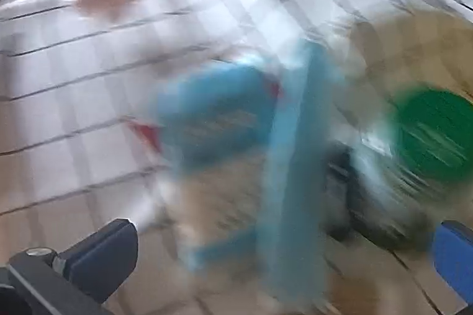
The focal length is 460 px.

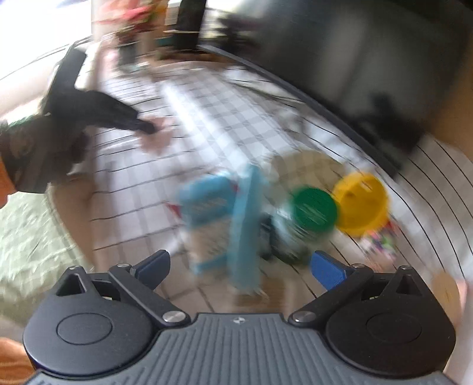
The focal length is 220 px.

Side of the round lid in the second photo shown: right.
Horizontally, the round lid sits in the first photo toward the right.
